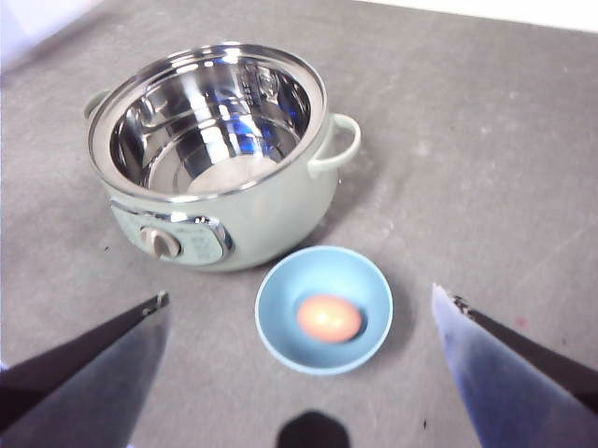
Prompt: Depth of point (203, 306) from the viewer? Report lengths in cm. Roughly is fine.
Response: 44

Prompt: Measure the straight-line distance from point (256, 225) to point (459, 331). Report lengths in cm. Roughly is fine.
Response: 28

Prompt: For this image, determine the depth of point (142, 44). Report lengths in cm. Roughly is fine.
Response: 77

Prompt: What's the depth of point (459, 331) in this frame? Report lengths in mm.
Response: 116

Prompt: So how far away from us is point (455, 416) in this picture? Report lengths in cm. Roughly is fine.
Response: 35

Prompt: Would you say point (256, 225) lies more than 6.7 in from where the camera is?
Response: Yep.

